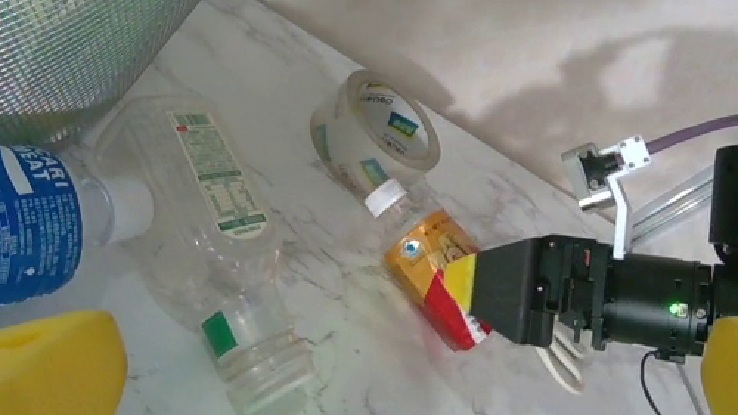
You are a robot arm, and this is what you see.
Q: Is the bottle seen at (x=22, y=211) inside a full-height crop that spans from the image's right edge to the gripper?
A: No.
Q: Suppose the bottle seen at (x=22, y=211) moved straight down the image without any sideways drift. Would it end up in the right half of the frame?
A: No.
